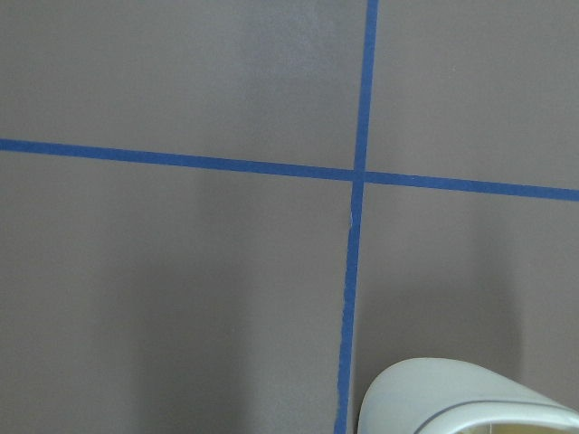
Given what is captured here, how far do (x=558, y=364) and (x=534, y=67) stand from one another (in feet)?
0.863

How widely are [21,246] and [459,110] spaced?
396 millimetres

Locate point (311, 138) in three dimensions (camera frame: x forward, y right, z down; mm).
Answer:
(366, 18, -67)

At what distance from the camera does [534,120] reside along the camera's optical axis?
1.223 feet

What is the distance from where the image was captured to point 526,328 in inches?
14.12

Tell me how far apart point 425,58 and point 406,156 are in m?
0.092

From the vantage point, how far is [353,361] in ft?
1.156

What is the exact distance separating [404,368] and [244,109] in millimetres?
250

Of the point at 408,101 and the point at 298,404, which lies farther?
the point at 408,101

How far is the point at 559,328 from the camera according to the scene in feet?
1.179

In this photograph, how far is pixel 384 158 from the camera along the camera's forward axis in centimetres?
36.7

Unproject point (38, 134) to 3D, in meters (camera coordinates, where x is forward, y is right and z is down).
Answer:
(0.360, -0.217, -0.070)

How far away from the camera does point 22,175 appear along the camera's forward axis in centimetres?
35.7

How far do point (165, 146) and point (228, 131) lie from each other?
0.184 feet

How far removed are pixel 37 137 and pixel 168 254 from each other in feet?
0.500

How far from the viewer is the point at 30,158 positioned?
1.176 feet

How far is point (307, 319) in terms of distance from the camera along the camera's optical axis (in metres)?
0.354

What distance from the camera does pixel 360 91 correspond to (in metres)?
0.371

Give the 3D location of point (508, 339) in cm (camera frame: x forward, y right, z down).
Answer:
(35.7, 18.7, 10.6)
